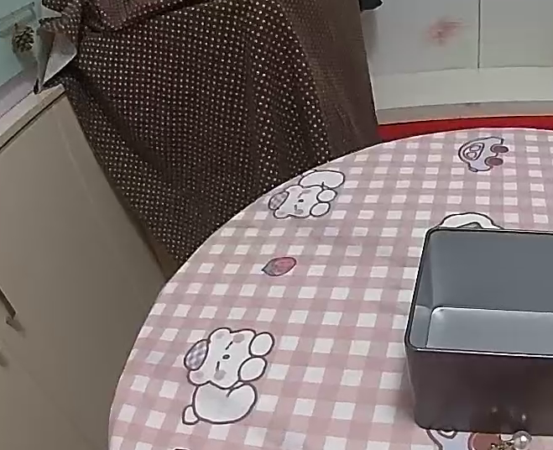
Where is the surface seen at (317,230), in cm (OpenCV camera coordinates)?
(3.5, 0.5, 44.2)

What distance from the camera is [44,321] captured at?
0.853 m

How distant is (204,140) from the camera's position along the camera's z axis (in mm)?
1003

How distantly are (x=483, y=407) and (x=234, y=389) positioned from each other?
159mm

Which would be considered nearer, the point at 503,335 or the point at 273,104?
the point at 503,335

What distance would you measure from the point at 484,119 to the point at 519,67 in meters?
0.355

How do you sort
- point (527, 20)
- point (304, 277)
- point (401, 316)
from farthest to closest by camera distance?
point (527, 20), point (304, 277), point (401, 316)

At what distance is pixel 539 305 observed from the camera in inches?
11.80

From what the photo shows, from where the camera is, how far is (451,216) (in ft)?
1.357

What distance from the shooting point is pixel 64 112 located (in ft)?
3.193

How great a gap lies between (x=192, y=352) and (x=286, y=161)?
0.667m

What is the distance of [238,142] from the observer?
0.992 meters

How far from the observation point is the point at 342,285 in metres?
0.378

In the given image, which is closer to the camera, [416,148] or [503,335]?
[503,335]

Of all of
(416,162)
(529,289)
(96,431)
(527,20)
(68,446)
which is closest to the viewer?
(529,289)

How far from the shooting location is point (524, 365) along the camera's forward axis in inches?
8.20

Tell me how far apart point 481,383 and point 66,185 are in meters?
0.925

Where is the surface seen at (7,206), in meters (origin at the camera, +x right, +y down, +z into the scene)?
(-0.466, -0.049, 0.807)

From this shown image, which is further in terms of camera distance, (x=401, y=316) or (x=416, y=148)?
(x=416, y=148)

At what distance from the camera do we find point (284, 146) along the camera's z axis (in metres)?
0.973

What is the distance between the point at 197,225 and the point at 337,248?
77.5cm

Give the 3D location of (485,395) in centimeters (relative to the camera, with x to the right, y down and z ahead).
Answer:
(10.1, 8.3, 23.0)

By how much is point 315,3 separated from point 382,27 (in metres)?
0.674
